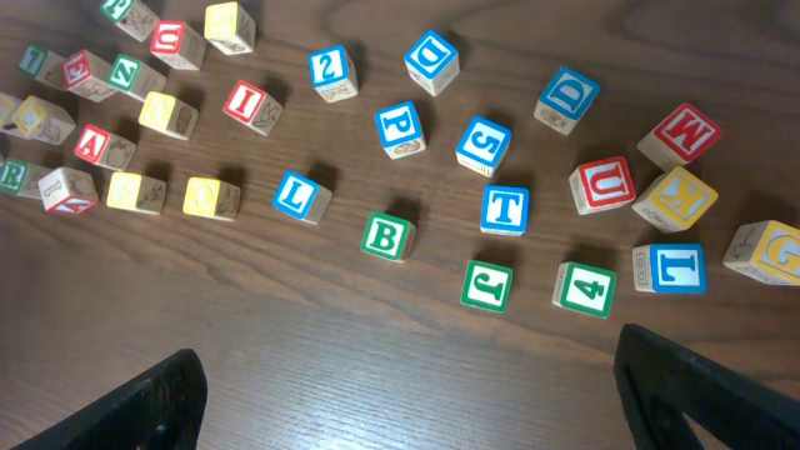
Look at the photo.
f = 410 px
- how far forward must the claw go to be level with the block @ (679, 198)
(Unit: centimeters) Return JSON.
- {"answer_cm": 16.8}
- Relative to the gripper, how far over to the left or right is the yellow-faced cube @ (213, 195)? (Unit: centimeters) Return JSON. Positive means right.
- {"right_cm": -14.7}
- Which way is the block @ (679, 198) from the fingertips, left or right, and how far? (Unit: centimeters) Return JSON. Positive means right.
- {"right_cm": 17.9}
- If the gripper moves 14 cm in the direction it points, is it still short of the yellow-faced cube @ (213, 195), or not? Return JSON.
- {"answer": true}
